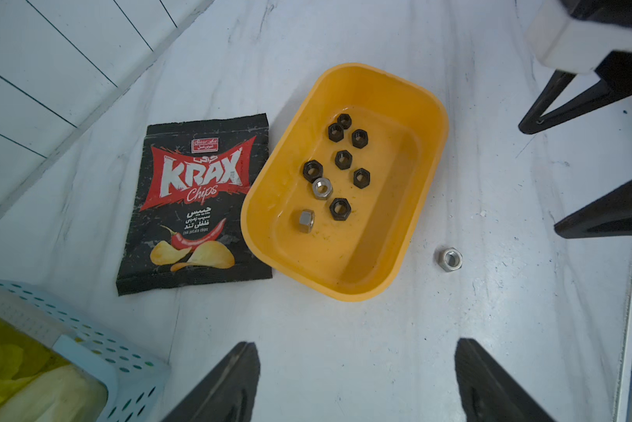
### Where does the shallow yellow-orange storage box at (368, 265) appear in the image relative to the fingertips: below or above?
above

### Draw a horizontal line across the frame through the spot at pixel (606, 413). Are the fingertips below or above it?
above

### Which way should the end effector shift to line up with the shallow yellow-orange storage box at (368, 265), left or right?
right

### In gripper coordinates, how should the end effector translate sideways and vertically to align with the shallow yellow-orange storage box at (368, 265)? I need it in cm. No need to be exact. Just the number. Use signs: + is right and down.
[3, 11]

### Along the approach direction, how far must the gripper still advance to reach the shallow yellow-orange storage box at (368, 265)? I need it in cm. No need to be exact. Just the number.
17

